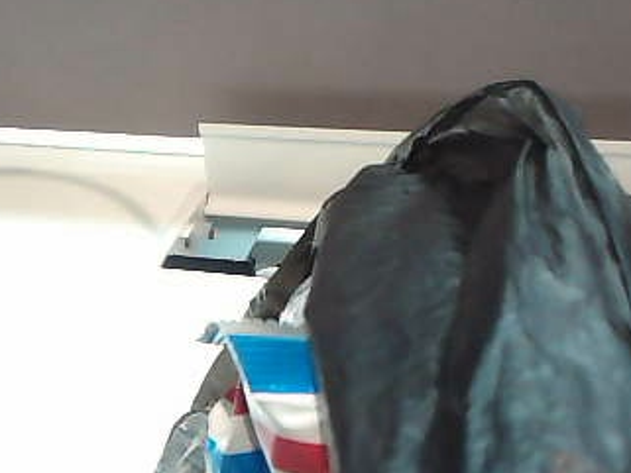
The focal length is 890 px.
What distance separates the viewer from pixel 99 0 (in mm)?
641

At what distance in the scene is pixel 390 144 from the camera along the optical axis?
607 millimetres

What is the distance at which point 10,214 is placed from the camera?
68.1 cm

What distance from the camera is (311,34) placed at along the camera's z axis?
0.610 meters

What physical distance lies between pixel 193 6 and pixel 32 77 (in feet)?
0.529

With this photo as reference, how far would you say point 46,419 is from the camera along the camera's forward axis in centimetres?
49.7

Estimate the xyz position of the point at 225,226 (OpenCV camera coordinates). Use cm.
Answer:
(-6.4, -0.7, 63.8)

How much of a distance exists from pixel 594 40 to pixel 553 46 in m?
0.025

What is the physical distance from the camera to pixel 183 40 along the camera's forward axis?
641 mm

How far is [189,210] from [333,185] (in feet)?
0.357

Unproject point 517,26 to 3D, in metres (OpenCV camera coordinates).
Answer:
(0.126, -0.131, 0.564)

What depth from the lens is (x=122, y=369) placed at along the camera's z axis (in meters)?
0.524

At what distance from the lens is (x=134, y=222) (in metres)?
0.652

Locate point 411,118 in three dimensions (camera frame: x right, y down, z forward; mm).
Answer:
(67, -82, 628)

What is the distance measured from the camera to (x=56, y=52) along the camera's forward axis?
26.82 inches

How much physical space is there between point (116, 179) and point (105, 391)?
0.239m

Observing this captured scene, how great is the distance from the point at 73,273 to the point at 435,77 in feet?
0.911

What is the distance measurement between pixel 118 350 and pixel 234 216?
15.0 centimetres
